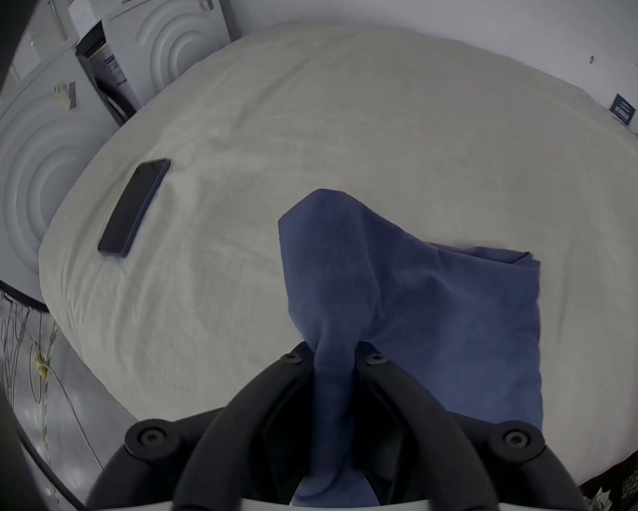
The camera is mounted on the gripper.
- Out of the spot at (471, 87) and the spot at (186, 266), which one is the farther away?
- the spot at (471, 87)
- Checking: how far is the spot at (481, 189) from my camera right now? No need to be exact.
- 22 cm
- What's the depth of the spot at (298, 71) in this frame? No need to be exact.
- 38 cm
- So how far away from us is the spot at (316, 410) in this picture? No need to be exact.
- 8 cm
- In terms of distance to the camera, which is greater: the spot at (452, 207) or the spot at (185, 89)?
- the spot at (185, 89)
